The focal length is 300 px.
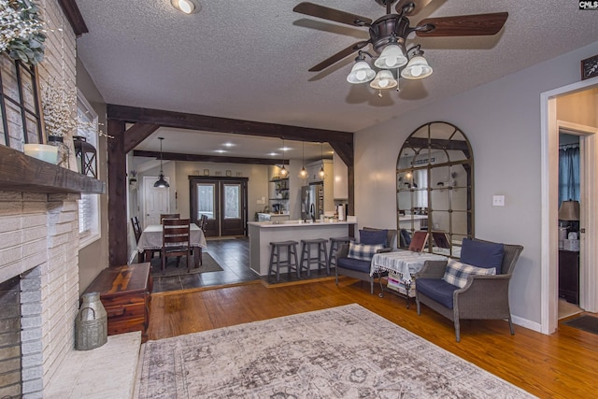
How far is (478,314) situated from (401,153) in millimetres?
2571

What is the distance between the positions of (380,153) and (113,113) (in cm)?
408

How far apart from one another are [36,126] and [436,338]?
3418 mm

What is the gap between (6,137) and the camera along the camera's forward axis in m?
1.20

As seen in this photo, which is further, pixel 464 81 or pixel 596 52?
pixel 464 81

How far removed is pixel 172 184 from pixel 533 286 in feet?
29.1

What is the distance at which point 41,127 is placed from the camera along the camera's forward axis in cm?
154

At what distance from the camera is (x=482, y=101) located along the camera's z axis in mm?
3479

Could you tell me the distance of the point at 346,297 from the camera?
161 inches

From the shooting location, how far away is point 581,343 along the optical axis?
2729mm

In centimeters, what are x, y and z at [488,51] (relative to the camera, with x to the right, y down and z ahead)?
(172, -134, 270)

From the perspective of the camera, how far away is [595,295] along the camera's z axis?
3473mm

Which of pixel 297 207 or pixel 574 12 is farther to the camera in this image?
pixel 297 207

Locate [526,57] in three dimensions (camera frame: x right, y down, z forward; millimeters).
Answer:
(2150, -1342, 2809)

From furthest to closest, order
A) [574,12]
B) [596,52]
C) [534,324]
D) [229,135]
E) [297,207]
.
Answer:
[297,207]
[229,135]
[534,324]
[596,52]
[574,12]

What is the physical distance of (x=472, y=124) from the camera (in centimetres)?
361

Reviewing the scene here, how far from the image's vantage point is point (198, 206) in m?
9.84

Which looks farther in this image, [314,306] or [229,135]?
[229,135]

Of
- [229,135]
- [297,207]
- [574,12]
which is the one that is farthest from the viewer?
[297,207]

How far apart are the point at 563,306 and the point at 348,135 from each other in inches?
159

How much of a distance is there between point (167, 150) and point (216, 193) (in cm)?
250

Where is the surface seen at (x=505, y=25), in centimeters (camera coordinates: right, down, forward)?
(159, -133, 228)

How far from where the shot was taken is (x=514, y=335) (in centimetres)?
290
